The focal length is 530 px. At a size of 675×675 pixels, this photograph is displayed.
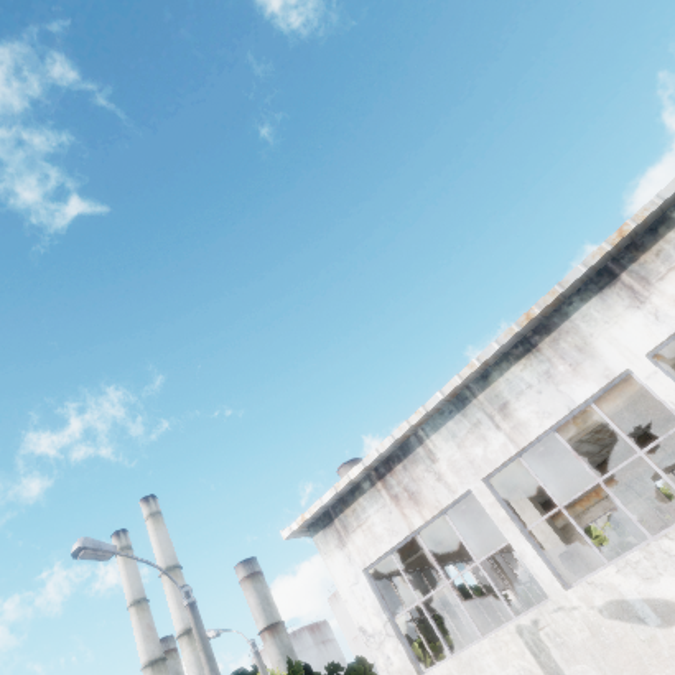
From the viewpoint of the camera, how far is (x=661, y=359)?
1355 cm

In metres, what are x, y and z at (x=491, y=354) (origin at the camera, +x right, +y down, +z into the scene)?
(3.35, 0.45, 12.46)

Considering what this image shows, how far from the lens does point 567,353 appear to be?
11951mm

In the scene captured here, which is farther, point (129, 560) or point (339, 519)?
point (129, 560)

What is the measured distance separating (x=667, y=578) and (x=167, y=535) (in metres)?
51.3

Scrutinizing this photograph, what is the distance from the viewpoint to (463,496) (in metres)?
12.8

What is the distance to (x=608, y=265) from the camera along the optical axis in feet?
38.9

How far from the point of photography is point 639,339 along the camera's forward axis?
11.2m

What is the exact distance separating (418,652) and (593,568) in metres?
10.6

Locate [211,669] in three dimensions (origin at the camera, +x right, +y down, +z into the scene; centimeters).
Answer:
(-263, 694, 1037)

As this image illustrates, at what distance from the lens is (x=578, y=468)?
26.7 m

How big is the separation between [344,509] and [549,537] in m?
5.15

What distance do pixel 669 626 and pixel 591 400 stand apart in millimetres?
4164

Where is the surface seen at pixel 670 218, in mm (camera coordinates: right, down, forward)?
(6315, -2244, 11379)

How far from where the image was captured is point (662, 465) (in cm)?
2644

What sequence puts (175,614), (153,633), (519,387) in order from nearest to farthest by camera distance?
(519,387) < (175,614) < (153,633)

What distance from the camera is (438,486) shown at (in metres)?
13.0

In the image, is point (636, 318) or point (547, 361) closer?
point (636, 318)

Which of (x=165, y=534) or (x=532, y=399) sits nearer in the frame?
(x=532, y=399)

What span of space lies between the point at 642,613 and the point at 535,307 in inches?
240

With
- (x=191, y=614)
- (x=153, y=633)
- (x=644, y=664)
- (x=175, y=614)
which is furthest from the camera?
(x=153, y=633)

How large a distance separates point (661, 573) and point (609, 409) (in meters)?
4.56

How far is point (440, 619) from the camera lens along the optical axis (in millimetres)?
36226
